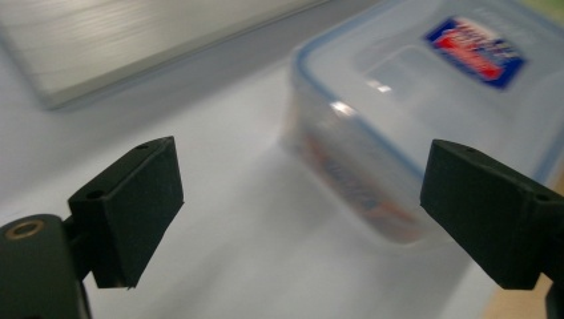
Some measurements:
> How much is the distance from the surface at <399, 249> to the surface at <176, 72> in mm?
193 millimetres
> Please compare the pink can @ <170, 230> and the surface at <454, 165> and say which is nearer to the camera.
Not visible
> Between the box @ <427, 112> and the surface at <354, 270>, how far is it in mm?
93 millimetres
